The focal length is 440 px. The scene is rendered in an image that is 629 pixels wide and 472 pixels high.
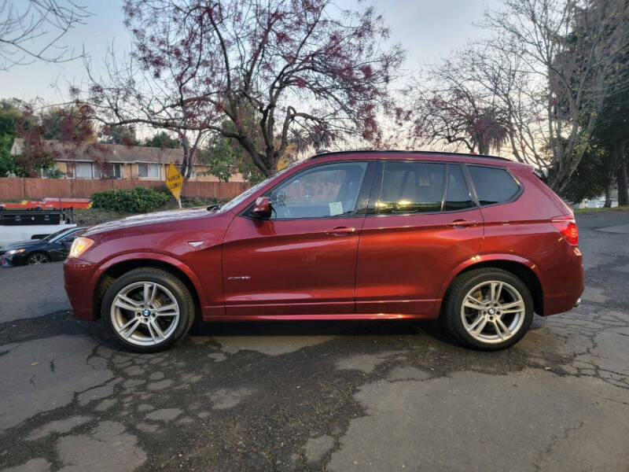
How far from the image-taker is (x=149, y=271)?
3861mm

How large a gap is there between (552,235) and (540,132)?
1481 centimetres

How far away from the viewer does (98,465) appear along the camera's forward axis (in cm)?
236

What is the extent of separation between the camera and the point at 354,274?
386 cm

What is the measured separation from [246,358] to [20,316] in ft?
11.3

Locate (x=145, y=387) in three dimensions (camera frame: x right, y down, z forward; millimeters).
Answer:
(-1274, 1144, 3297)

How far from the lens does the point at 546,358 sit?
3.85m

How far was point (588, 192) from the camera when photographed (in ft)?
97.3

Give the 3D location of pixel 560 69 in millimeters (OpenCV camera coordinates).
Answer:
(8618, -5833, 15305)

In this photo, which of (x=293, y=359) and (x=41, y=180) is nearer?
(x=293, y=359)

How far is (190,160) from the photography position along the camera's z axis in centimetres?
2611

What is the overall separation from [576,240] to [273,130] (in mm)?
11325

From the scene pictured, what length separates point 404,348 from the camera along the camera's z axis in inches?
159

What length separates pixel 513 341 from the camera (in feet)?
13.0

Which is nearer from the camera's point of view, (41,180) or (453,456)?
(453,456)

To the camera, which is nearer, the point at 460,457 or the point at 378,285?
the point at 460,457

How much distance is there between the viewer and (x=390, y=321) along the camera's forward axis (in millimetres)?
4879

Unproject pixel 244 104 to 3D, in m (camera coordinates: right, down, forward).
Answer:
(-2.15, -4.03, 13.34)

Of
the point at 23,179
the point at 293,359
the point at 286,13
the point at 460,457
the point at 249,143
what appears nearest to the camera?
the point at 460,457

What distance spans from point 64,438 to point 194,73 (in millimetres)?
10543

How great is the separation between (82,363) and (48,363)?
0.31 meters

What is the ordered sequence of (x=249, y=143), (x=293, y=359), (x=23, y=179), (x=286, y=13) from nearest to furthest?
(x=293, y=359), (x=286, y=13), (x=249, y=143), (x=23, y=179)

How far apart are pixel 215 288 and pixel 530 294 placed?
9.35ft
